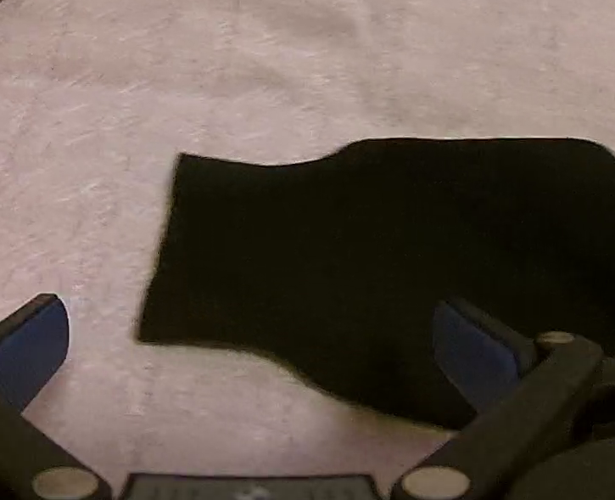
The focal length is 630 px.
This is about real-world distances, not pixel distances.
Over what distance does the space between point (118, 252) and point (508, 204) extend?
0.14 m

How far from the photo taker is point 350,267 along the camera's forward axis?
0.21m

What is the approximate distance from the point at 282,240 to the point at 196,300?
0.117 feet

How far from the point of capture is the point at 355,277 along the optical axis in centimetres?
21.1

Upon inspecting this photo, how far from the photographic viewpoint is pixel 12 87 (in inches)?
9.03

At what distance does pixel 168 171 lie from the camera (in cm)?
22.6

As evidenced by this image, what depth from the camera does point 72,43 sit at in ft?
0.78

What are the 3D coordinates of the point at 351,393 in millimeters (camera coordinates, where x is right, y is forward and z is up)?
(15, 202, -47)

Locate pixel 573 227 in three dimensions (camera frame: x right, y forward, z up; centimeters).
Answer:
(9.7, 21.4, 0.6)

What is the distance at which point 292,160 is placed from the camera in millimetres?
233

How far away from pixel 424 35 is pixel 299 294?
12.9cm

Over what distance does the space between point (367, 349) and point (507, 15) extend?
0.556 ft

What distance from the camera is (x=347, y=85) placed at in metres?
0.25

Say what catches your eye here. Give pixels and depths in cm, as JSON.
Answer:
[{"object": "black garment", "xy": [422, 258], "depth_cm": 21.4}]

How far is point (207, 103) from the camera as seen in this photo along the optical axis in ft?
0.78
